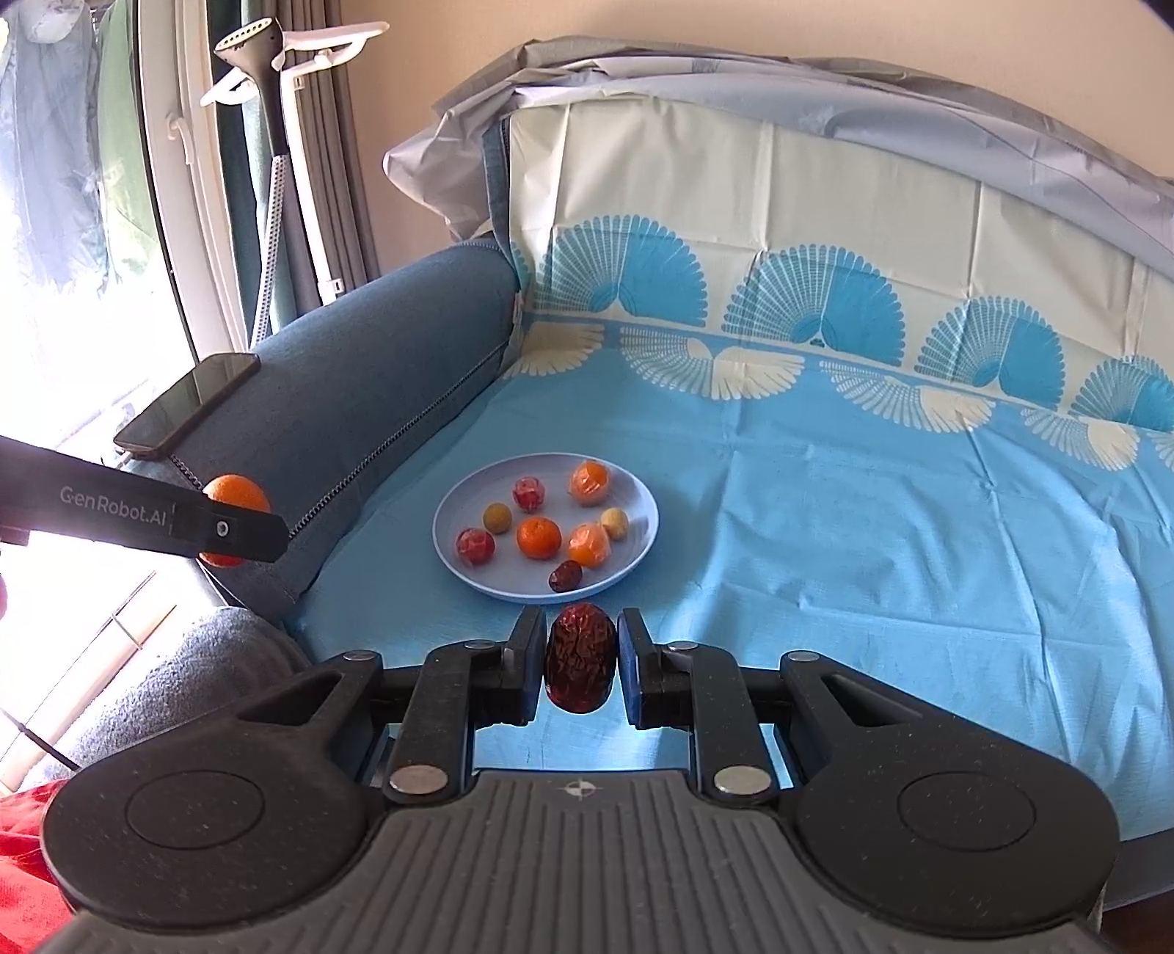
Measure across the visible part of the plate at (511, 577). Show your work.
Actual size ≈ 19.7 cm
Edge pixels: (433, 528), (657, 528)
Apparent size = 657 - 433 = 224 px
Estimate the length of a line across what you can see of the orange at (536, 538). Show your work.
Actual size ≈ 3.8 cm
Edge pixels: (516, 538), (561, 538)
Apparent size = 561 - 516 = 45 px
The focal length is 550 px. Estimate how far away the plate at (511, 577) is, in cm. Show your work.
Depth = focal length × actual size / apparent size = 550 × 19.7 / 224 = 48.4 cm
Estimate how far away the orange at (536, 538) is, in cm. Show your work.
Depth = focal length × actual size / apparent size = 550 × 3.8 / 45 = 46.4 cm
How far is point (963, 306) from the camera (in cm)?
62.9
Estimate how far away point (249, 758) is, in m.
0.055
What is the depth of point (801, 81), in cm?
55.9
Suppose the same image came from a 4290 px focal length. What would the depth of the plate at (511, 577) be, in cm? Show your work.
Depth = focal length × actual size / apparent size = 4290 × 19.7 / 224 = 377.3 cm
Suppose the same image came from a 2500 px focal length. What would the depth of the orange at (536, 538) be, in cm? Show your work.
Depth = focal length × actual size / apparent size = 2500 × 3.8 / 45 = 211.1 cm
